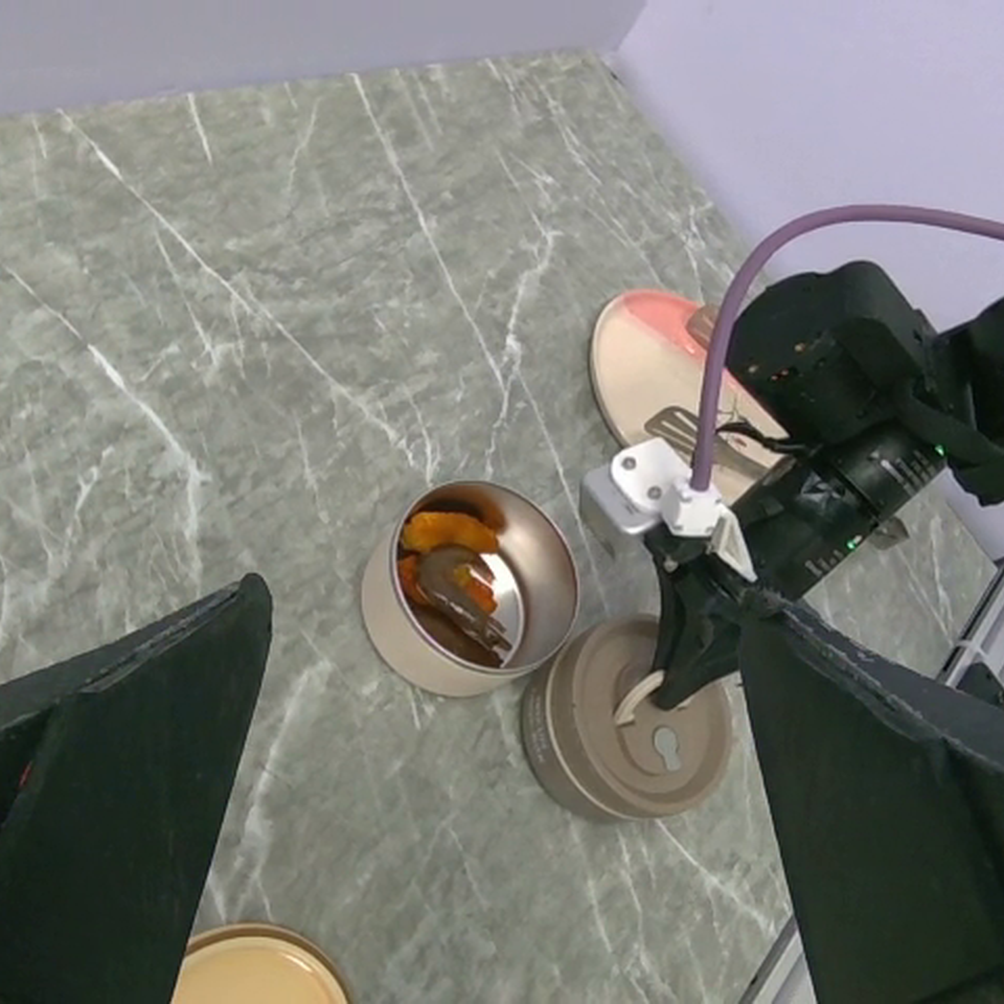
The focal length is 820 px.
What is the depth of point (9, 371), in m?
0.437
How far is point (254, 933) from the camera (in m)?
0.374
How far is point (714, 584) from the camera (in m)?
0.372
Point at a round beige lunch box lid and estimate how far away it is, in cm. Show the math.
Pixel: (651, 768)
Endpoints: (554, 658), (697, 802)
Span in the image = √((697 - 554)² + (802 - 658)²) = 203 px
Actual span ≈ 11.4 cm
Depth = focal length × actual span / span in the image = 820 × 11.4 / 203 = 46.0 cm
